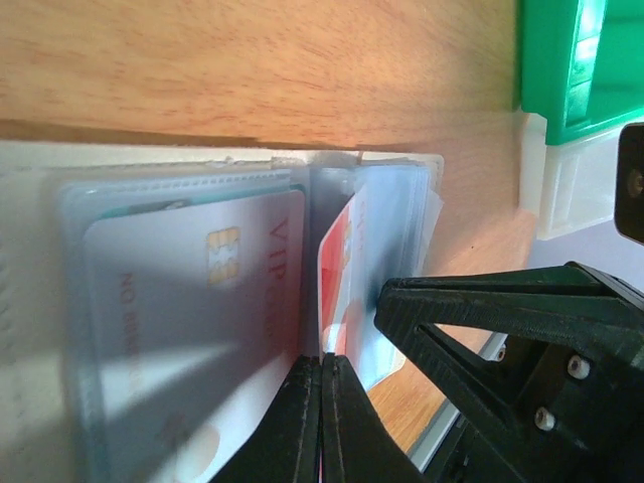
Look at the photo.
From where this photo was taken, how far away is the blue-grey card @ 192,303?
Options: 4 cm | 8 cm
-> 8 cm
What's the distance from my viewpoint to the point at 318,99?
Options: 5 cm | 11 cm
-> 11 cm
Which of the point at 377,146 or the point at 312,137 is the shorter distance from the camera?
Options: the point at 377,146 | the point at 312,137
-> the point at 312,137
How far off is the point at 203,324 from whoever took this picture?
Options: 8 cm | 14 cm | 22 cm | 5 cm
-> 8 cm
